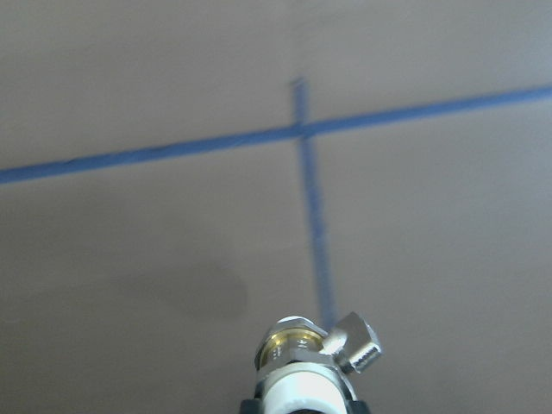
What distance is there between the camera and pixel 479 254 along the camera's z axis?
0.993 ft

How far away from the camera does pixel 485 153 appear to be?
308mm

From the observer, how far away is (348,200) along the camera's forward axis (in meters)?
0.295

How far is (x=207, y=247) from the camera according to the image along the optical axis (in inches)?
11.12

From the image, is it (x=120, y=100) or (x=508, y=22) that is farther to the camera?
(x=508, y=22)

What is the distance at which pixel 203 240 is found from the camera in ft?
0.927

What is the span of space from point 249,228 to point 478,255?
6.83 inches

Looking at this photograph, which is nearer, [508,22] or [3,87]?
[3,87]

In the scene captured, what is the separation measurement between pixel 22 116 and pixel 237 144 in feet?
0.487

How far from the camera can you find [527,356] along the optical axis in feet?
0.990

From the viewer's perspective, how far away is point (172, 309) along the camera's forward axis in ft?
0.910

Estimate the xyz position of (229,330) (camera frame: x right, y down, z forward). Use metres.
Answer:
(-0.033, 0.085, 0.280)

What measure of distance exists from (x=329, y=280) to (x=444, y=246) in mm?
91

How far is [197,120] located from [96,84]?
7.5 cm

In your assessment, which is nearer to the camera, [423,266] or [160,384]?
[160,384]

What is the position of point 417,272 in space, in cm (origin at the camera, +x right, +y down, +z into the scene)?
(10.5, 4.6, 29.7)

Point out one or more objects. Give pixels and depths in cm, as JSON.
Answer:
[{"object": "PPR valve", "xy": [304, 371], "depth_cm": 16.3}]

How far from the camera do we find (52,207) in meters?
0.274
